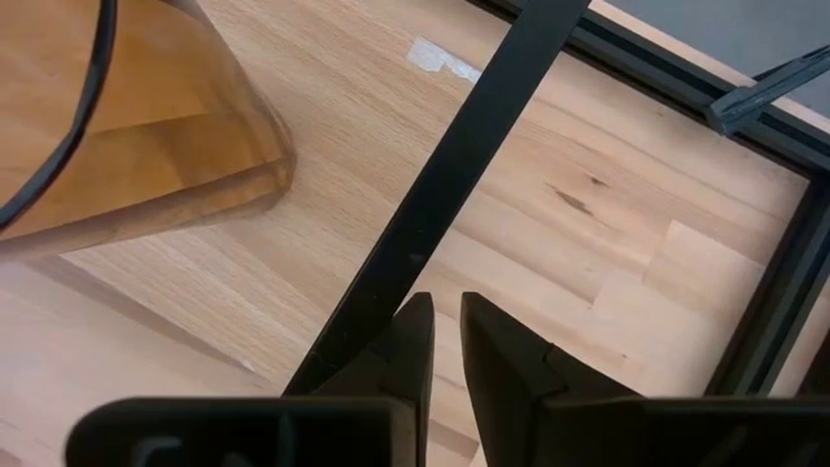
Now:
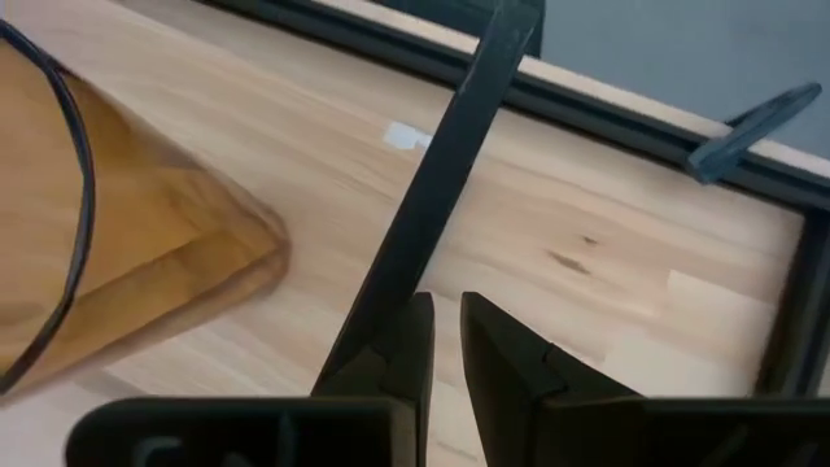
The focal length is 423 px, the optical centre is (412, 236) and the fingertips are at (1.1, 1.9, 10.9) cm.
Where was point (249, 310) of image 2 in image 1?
[246, 222]
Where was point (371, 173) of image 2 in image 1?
[389, 90]
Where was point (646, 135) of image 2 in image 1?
[673, 78]
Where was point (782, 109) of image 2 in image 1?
[813, 65]
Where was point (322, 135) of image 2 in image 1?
[341, 42]
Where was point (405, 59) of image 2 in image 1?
out of view
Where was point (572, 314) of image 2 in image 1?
[571, 254]
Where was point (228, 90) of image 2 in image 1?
out of view
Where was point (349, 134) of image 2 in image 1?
[371, 44]
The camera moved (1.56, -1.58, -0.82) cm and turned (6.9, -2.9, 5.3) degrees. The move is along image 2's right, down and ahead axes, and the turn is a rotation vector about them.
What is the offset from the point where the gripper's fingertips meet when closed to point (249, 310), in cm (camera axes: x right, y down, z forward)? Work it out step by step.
Same point in image 1: (246, 222)
Lens distortion: small
Corrected for the turn = (246, 222) rotated by (-6.9, 2.9, -5.3) degrees = (271, 287)
Parallax in y = 287 - 310 = -23 px
Pixels from centre = 287 - 236 = 51 px
Depth = (focal length · move down - pixels from centre · move ahead) / parallax = (423 · (-1.58) - 51 · (-0.82)) / (-23) = (-668.34 - (-41.82)) / (-23) = -626.52 / (-23) = 27.2 cm
Right of the camera = (x - centre x) · depth / focal length = (249 - 412) · 27.2 / 423 = -10.5 cm
Down from the camera = (y - centre y) · depth / focal length = (310 - 236) · 27.2 / 423 = 4.8 cm
Offset = (right, down, depth) - fingertips = (-10.5, 4.8, 27.2) - (1.1, 1.9, 10.9) = (-11.6, 2.9, 16.3) cm
If I closed now, would that point be between the fingertips? no
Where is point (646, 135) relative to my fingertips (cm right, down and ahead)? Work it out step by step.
Same point in image 1: (673, 78)
Lens distortion: small
Corrected for the turn = (673, 78) rotated by (-6.9, 2.9, -5.3) degrees = (679, 106)
Parallax in x = 679 - 646 = 33 px
Pixels from centre = 679 - 412 = 267 px
Depth = (focal length · move right - pixels from centre · move ahead) / parallax = (423 · 1.56 - 267 · (-0.82)) / 33 = (659.88 - (-218.94)) / 33 = 878.82 / 33 = 26.6 cm
Right of the camera ≈ 14.9 cm
Down from the camera ≈ -6.4 cm
Offset = (right, down, depth) - fingertips = (14.9, -6.4, 26.6) - (1.1, 1.9, 10.9) = (13.8, -8.3, 15.7) cm
If I closed now, would that point be between the fingertips? no
